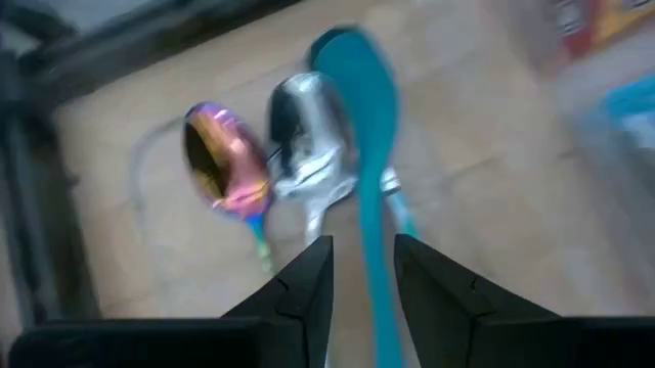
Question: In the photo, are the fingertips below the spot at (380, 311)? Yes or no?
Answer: no

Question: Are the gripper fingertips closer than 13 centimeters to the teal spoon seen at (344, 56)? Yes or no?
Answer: yes

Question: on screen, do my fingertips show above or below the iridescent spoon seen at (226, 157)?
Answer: below

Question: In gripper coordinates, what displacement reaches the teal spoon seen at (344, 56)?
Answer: left: 0.4 centimeters / up: 5.9 centimeters / forward: 5.0 centimeters

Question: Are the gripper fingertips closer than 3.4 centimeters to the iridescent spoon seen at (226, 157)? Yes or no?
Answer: no

